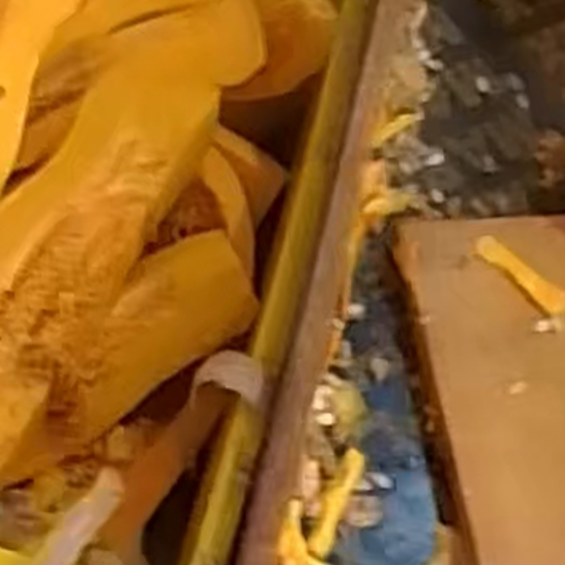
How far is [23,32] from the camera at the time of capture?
0.799 metres

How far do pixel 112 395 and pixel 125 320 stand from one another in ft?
0.167

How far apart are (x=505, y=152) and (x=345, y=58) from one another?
4.85 inches

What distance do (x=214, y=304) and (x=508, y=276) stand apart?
0.604 feet

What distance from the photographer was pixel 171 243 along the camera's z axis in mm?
872

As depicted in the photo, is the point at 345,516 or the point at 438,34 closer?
the point at 345,516

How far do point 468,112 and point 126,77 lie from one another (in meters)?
0.231

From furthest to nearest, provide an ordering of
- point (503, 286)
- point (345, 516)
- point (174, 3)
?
point (174, 3)
point (503, 286)
point (345, 516)

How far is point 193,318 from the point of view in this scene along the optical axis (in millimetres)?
787

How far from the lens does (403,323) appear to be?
2.437 feet

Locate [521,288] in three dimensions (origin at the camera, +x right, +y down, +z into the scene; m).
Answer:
(0.144, 0.004, 0.751)

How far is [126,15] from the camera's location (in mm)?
858

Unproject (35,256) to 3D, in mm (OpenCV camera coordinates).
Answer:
(-158, -17, 769)

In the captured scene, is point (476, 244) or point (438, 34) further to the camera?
point (438, 34)

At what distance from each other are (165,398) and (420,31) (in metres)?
0.303

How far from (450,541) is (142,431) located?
0.245 meters

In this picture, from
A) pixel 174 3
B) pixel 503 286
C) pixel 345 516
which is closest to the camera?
pixel 345 516

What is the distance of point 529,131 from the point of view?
84.5 centimetres

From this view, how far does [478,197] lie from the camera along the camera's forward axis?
2.644 feet

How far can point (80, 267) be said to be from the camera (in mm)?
759

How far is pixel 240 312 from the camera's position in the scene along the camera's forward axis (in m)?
0.782

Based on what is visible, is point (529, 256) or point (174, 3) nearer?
point (529, 256)

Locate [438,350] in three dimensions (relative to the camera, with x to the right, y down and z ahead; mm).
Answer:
(92, 41, 727)
